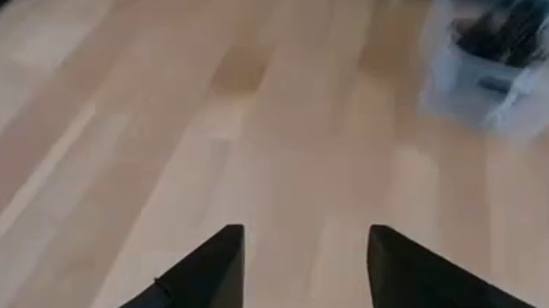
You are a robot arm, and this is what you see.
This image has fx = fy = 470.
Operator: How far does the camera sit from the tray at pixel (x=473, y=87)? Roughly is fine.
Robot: Roughly 46 centimeters
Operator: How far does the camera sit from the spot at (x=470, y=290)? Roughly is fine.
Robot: Roughly 7 centimeters
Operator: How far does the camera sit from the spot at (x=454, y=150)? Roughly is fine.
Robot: Roughly 47 centimeters
